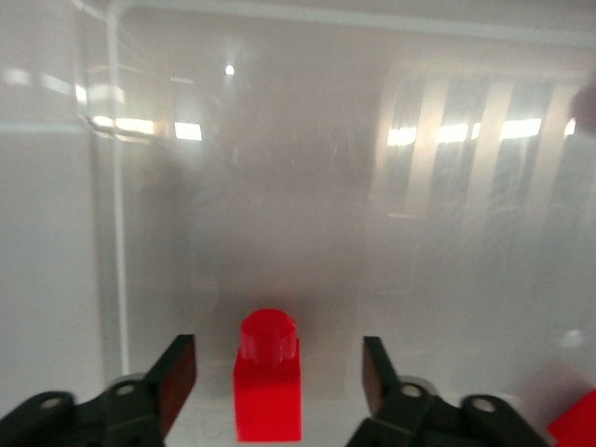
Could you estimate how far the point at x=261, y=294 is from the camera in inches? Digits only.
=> 7.4
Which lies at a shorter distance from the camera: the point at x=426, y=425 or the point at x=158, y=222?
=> point at x=426, y=425
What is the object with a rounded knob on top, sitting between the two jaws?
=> It looks like a toy building block with a single stud.
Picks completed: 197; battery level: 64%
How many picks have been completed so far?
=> 197 picks
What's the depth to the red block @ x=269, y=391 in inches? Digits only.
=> 6.2
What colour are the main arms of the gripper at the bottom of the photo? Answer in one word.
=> Black
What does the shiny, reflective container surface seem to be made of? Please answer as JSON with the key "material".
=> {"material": "plastic"}
